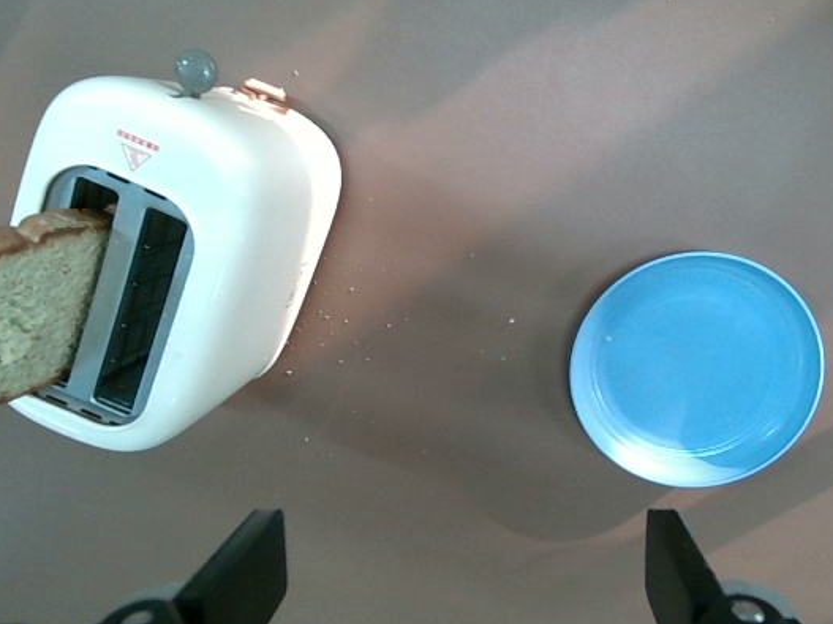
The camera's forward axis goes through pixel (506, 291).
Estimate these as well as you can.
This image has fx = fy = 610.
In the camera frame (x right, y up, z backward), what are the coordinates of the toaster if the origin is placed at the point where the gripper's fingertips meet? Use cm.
(-14.5, 12.2, -16.6)

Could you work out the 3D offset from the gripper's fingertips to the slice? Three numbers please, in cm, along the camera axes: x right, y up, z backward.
(-23.0, 7.9, -15.5)

